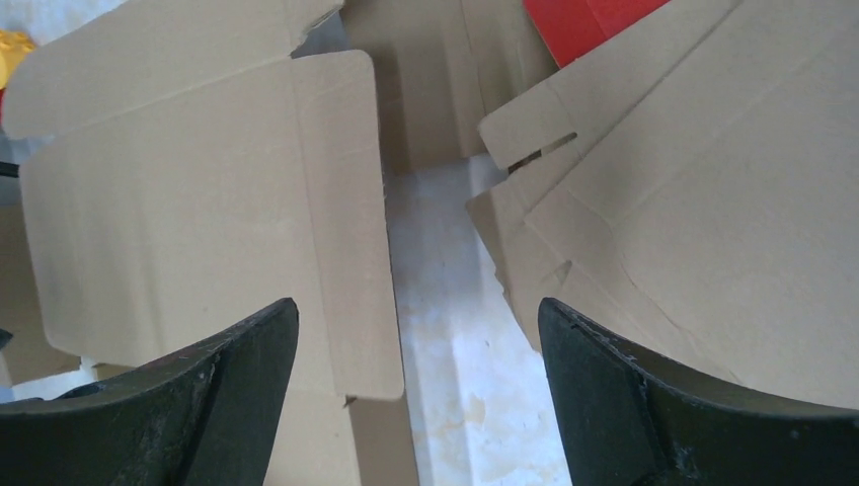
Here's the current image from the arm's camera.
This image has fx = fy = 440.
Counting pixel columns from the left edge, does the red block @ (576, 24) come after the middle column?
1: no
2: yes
2
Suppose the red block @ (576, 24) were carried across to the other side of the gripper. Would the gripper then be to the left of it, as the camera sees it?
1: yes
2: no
2
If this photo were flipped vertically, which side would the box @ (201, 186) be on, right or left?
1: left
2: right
1
